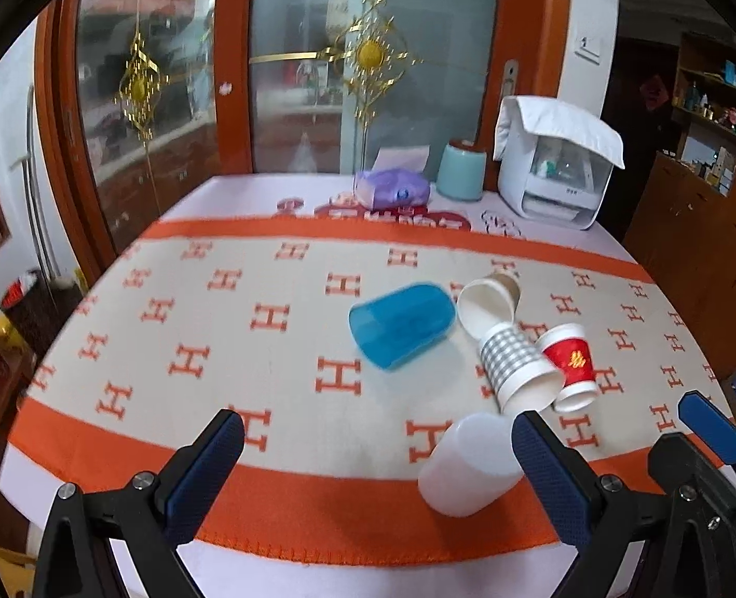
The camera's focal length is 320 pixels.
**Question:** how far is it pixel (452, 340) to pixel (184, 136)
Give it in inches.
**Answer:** It comes to 77.8 inches.

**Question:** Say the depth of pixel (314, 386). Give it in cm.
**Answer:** Maybe 30.4 centimetres.

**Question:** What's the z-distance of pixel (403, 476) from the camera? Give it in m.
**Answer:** About 0.238 metres from the camera.

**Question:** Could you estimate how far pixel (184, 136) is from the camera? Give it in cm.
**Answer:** 152.0 centimetres from the camera.

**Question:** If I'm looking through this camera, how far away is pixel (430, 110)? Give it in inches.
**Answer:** About 27.5 inches.

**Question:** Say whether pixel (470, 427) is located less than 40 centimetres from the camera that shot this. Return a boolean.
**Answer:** True

